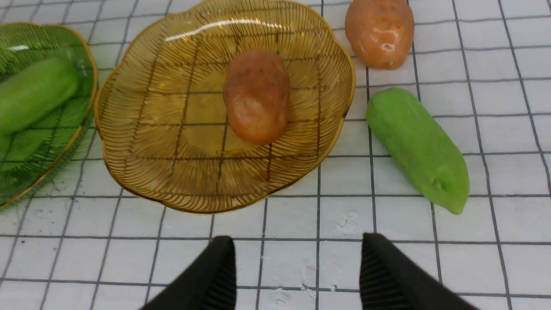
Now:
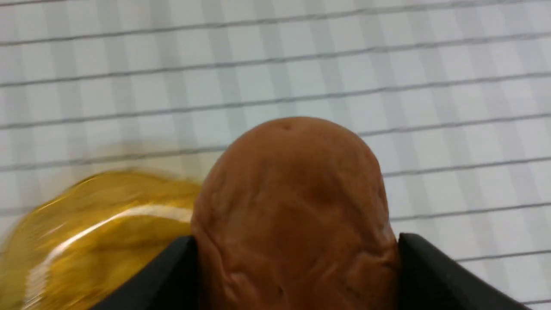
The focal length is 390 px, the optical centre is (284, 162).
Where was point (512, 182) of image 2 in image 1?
[514, 31]
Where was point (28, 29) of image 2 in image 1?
out of view
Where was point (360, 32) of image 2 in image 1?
out of view
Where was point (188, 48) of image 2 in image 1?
out of view
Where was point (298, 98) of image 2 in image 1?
out of view
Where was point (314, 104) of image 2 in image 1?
out of view
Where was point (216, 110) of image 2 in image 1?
out of view
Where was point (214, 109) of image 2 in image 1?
out of view
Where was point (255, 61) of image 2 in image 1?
out of view
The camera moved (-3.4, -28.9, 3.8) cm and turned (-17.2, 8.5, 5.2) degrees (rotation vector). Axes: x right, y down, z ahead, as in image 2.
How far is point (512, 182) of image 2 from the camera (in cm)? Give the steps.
Match in image 1: (514, 31)
Lens distortion: small
With the camera's turn undone = (514, 31) rotated by (17.2, -8.5, -5.2) degrees = (453, -123)
Parallax in y = -123 - 182 = -305 px
Pixels from centre = -123 - 162 = -285 px
Depth = (focal length * move down - pixels from centre * move ahead) / parallax = (390 * (-28.9) - (-285) * 3.8) / (-305) = (-11271 - (-1083)) / (-305) = -10188 / (-305) = 33.4 cm
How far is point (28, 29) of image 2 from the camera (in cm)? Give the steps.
Match in image 1: out of view, so can't triangulate
Estimated depth: about 35.9 cm
